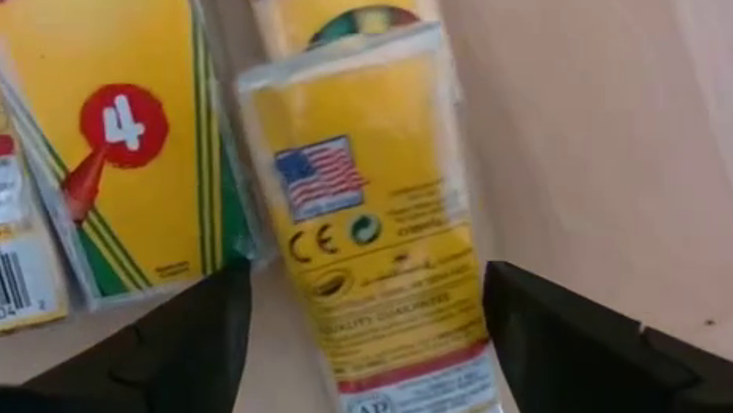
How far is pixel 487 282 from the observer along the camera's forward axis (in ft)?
0.359

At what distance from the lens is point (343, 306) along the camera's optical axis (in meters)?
0.099

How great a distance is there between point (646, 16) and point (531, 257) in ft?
0.204

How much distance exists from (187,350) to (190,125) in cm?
4.3

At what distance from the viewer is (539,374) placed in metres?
0.088

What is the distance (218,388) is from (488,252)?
0.069 meters

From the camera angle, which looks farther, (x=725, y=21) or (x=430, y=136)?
(x=725, y=21)

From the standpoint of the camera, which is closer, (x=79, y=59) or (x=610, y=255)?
(x=79, y=59)

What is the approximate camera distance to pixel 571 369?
80 millimetres

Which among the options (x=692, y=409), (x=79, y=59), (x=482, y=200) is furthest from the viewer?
(x=482, y=200)

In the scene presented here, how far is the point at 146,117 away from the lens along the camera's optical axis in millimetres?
89

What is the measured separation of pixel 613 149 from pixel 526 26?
0.036 m

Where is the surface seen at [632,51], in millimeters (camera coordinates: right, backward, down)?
(62, -125, -36)

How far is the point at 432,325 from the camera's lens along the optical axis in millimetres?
105

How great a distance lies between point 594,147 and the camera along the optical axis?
126 millimetres

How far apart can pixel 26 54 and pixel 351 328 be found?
7.7 cm

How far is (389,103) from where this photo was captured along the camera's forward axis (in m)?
0.092

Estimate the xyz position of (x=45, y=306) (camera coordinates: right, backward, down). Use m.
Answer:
(-0.060, -0.090, 0.019)

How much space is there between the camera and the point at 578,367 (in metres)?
0.078

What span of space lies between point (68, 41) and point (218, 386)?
0.064 meters

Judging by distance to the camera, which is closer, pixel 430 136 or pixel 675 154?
pixel 430 136

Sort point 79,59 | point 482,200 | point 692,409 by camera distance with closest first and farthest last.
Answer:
point 692,409
point 79,59
point 482,200

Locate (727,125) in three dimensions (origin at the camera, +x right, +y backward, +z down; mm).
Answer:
(88, -133, -20)
